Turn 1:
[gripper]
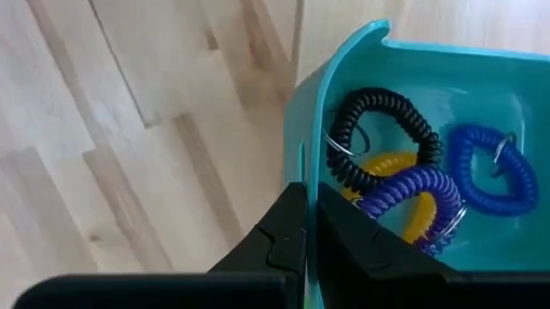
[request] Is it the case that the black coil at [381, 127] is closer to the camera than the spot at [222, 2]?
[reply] Yes
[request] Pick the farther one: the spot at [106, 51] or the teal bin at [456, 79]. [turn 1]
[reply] The spot at [106, 51]
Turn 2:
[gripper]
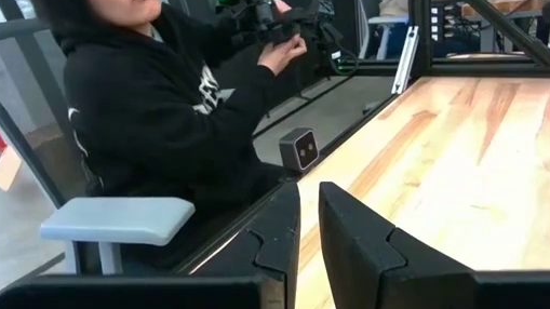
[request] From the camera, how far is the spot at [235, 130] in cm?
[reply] ~56.7 cm
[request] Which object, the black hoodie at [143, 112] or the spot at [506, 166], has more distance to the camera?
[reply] The black hoodie at [143, 112]
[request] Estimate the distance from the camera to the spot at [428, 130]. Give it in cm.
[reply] ~52.1 cm
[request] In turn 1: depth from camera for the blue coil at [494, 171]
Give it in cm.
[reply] ~19.4 cm
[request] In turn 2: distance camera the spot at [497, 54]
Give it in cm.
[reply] ~71.6 cm
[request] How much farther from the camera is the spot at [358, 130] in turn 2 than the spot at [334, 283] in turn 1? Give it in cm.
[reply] 49.5 cm
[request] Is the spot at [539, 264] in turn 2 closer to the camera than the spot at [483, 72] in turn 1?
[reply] No
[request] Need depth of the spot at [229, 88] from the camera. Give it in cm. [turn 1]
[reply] ~33.0 cm
